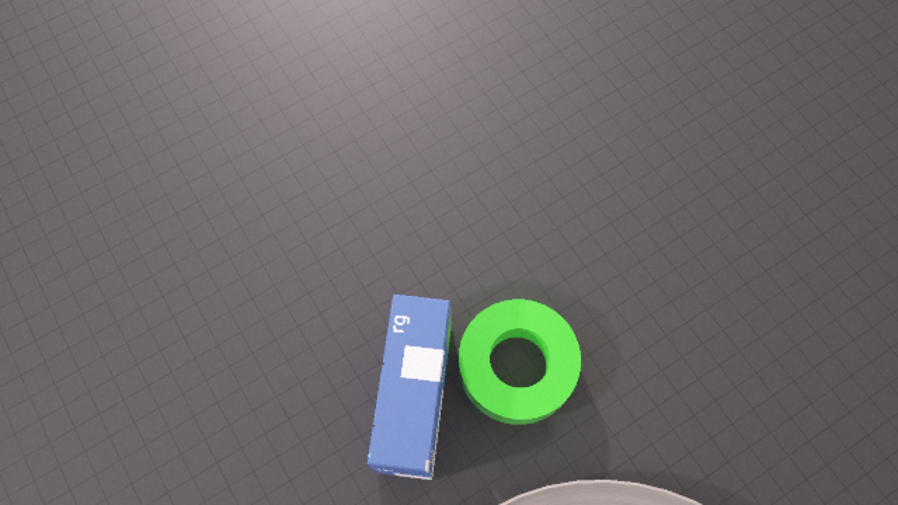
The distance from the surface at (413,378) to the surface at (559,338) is 8.6 centimetres.
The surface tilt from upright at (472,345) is 90 degrees.
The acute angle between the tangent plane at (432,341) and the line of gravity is 90 degrees.
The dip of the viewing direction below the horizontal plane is 69 degrees.
